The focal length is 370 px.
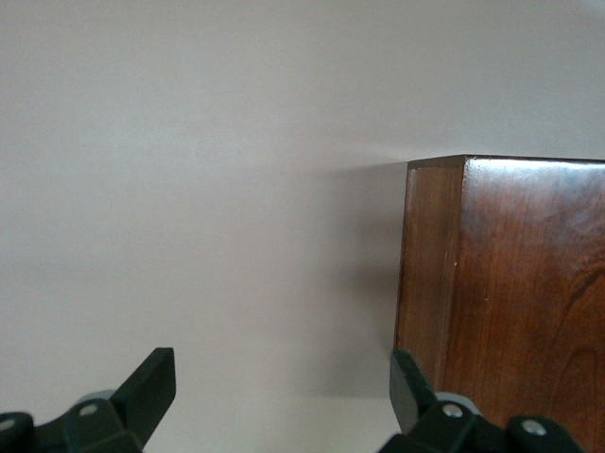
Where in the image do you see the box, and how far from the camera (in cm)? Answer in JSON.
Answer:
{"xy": [502, 293], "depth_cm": 38.9}

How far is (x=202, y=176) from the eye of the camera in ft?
1.906

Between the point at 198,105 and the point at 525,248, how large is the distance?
1.595 ft

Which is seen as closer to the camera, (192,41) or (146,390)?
(146,390)

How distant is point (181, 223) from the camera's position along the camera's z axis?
592 mm

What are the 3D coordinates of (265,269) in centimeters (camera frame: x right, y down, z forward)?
(-6.6, 6.4, 60.3)

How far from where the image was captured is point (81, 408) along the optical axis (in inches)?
4.11

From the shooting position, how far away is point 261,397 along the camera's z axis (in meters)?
0.637

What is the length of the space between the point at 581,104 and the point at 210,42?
0.582 m

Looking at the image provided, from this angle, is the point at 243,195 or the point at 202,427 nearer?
the point at 243,195

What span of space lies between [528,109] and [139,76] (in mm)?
606

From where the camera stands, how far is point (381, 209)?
58.9cm

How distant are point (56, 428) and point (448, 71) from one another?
618 millimetres

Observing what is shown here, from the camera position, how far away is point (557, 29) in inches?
21.67

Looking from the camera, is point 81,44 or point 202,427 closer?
point 81,44

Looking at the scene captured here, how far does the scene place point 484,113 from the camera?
22.35 inches

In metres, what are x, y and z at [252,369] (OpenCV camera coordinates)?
(-0.091, 0.240, 0.629)

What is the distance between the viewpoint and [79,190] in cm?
58.3
